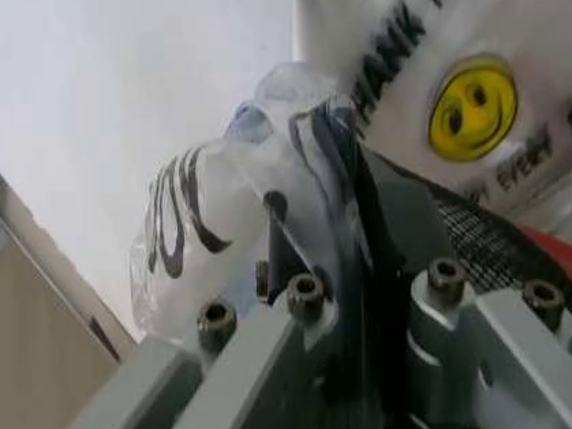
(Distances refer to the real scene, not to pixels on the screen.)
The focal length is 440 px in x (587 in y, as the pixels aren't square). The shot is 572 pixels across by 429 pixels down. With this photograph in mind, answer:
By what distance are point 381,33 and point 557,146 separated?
174 mm

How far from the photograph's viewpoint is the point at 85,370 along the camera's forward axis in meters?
2.085

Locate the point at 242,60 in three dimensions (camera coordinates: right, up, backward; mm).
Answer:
(-53, 140, -530)

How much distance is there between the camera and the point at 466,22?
0.345 m

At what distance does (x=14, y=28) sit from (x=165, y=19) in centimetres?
33.6

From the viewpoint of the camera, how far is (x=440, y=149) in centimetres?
43.9

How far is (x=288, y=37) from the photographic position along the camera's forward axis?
484 mm

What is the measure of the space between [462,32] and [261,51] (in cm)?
23.5

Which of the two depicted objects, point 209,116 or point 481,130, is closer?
point 481,130

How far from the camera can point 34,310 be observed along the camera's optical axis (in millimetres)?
2081

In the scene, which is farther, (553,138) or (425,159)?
(425,159)

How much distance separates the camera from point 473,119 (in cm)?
39.9

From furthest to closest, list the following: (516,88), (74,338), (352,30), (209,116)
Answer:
(74,338)
(209,116)
(352,30)
(516,88)

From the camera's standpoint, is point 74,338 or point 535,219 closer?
point 535,219

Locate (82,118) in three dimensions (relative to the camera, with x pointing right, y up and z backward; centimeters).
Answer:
(-33.7, 12.0, -73.0)

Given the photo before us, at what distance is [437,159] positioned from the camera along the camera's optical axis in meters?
0.447

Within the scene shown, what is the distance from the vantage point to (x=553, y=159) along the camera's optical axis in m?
0.362

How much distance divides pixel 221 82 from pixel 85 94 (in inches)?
10.98

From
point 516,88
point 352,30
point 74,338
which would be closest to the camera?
point 516,88

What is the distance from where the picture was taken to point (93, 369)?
2107mm

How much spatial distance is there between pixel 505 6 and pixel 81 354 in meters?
2.198

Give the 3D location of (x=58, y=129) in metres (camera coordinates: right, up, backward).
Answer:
(-0.402, 0.113, -0.776)

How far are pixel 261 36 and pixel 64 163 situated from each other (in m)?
0.495
